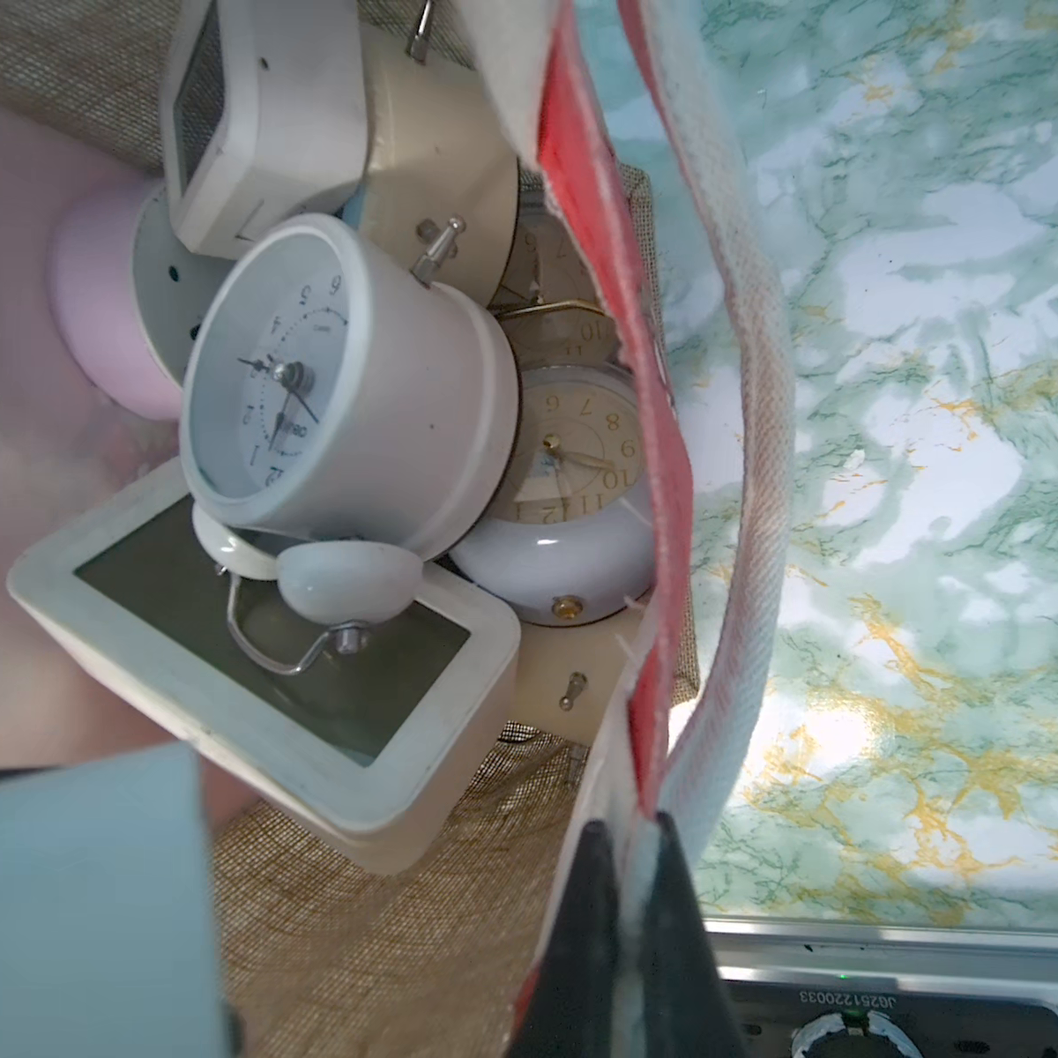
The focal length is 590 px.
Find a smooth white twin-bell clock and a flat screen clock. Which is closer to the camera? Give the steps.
Smooth white twin-bell clock: at (343, 383), depth ≈ 13.7 cm
Flat screen clock: at (271, 641), depth ≈ 16.7 cm
Depths: 13.7 < 16.7
Closer to the camera: smooth white twin-bell clock
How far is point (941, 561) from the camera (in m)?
0.286
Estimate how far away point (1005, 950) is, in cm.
29.5
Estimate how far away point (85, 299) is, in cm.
19.5
